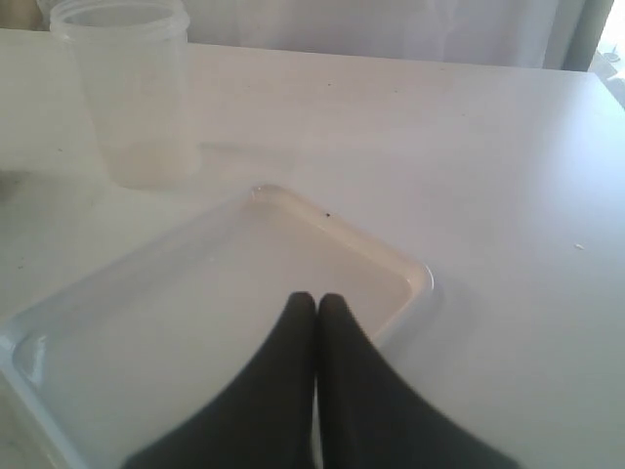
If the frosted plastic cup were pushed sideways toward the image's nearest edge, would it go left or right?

left

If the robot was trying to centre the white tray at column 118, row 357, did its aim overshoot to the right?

yes

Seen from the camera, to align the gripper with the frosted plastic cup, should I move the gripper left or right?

left

